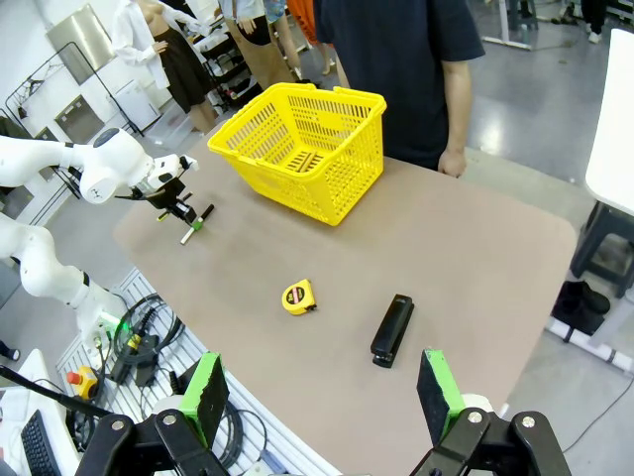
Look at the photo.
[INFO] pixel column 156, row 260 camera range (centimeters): 90.5
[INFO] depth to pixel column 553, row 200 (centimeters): 166.2
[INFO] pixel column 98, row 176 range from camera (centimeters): 64.9
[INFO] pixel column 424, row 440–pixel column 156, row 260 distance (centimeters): 78.1
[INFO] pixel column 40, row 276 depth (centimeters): 71.3
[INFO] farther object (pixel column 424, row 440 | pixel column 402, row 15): pixel column 402, row 15
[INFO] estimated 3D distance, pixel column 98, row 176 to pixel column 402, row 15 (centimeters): 75.2
